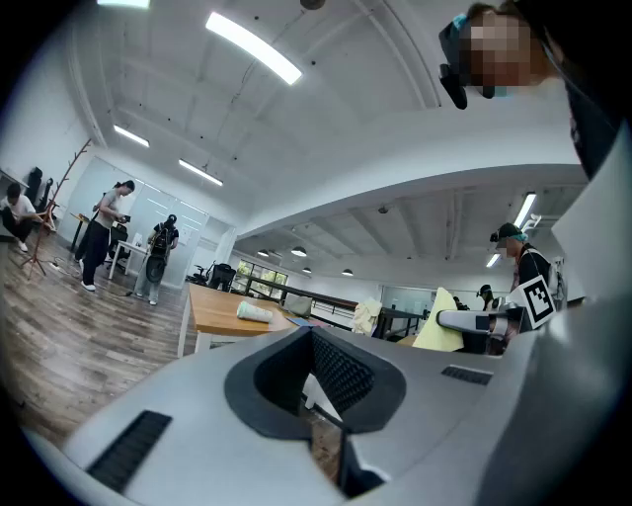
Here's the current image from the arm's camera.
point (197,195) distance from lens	3.630 m.
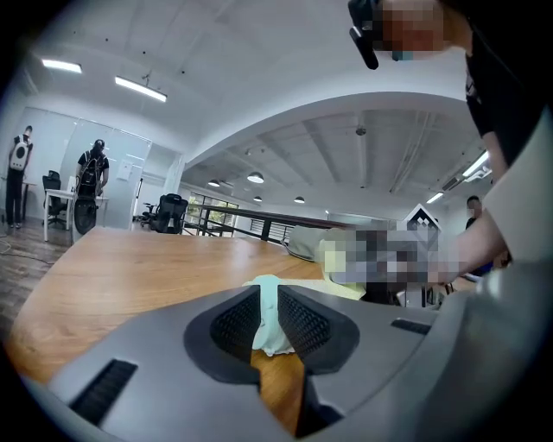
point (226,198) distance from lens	6.633 m.
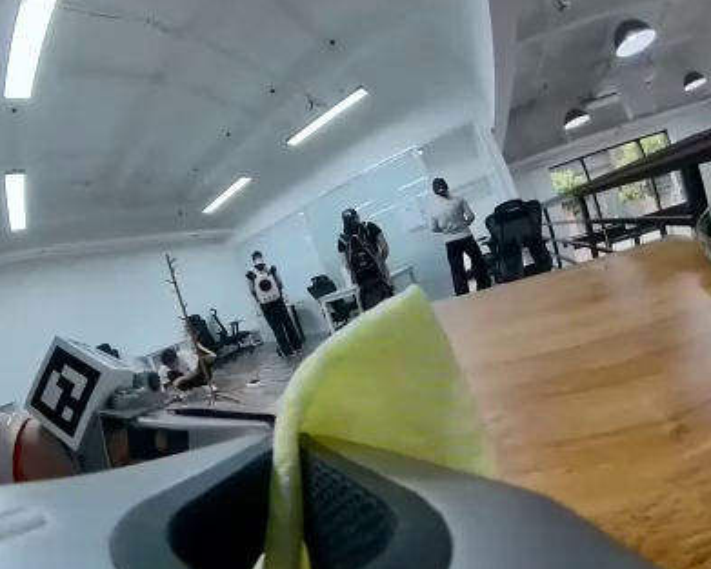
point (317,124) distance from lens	3.219 m.
